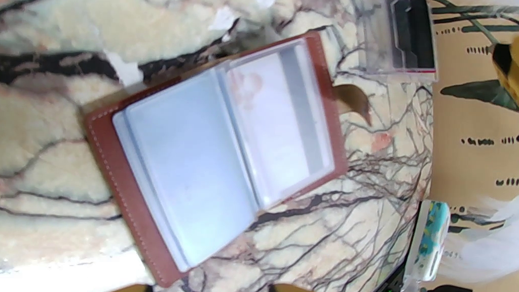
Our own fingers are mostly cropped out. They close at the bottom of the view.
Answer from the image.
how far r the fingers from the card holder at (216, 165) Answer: 98 mm
